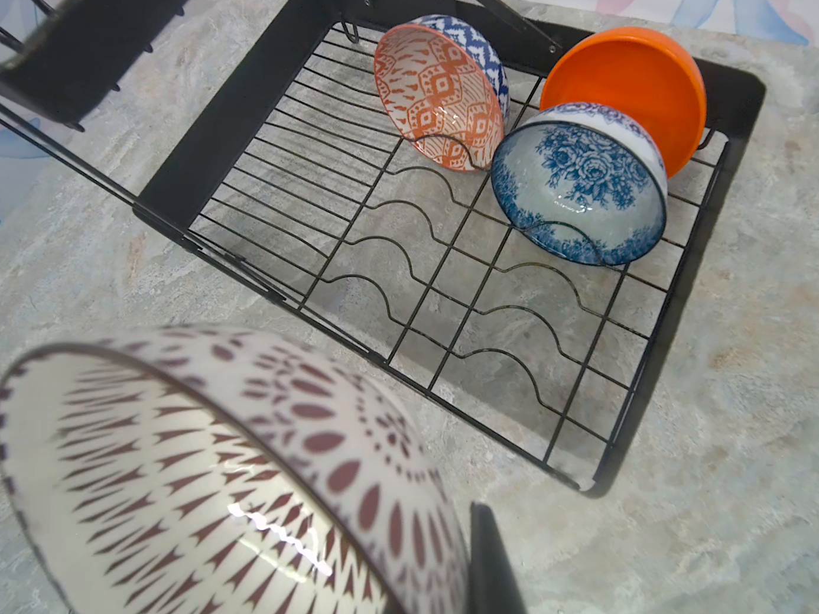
For the plain orange bowl at (626, 69) to end up where the white brown-lattice bowl at (224, 483) is, the camera-frame move is 0.18 m to the left, 0.20 m down and 0.13 m back.
To get the white brown-lattice bowl at (224, 483) to the position of the blue floral bowl at (578, 177), move it in camera terms 0.17 m to the right, 0.14 m up and 0.18 m forward.
